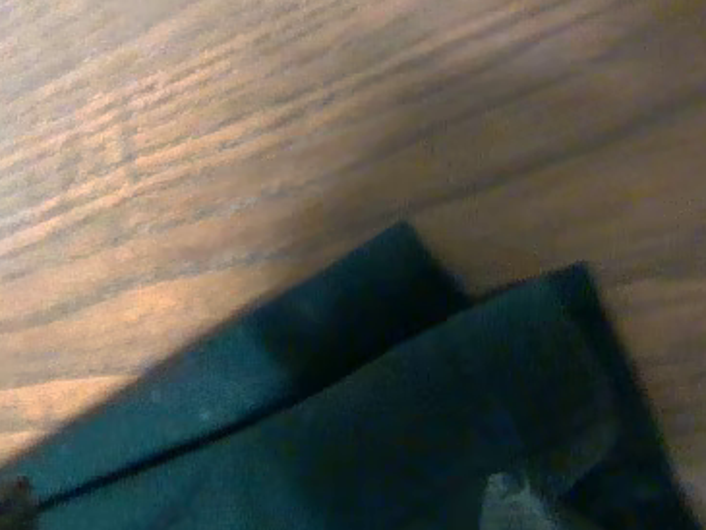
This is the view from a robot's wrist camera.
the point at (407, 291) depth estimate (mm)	151
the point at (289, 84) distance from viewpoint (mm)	172
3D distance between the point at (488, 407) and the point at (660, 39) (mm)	88
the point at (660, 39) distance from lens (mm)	149
